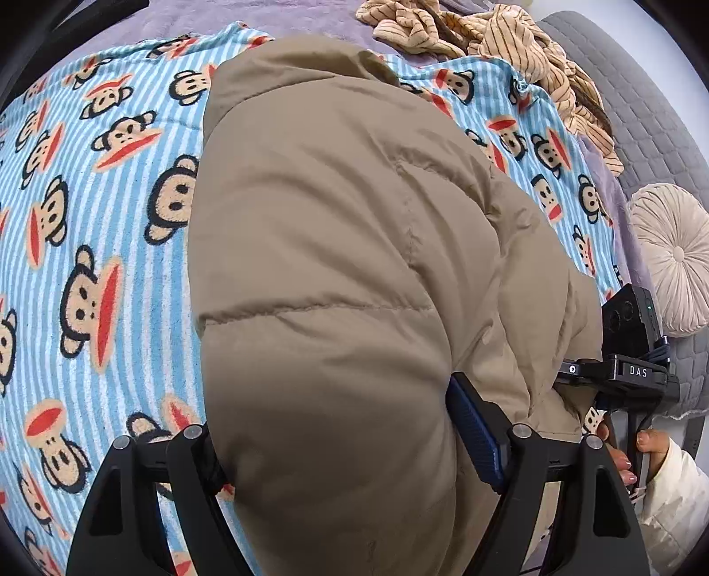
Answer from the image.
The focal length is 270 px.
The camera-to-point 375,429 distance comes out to 6.7 cm.
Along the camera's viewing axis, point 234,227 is 7.0 cm out.
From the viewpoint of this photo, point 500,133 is 32.7 cm away.
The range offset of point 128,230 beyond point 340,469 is 8.5 cm.
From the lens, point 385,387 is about 6.8 cm away.
